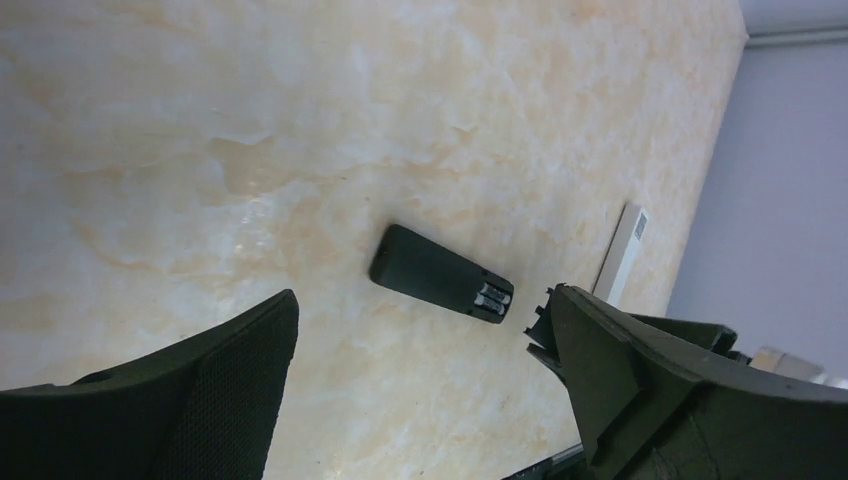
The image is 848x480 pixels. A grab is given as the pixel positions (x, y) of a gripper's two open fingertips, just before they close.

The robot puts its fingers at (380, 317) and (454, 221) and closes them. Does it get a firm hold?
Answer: Yes

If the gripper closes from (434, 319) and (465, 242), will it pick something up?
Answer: Yes

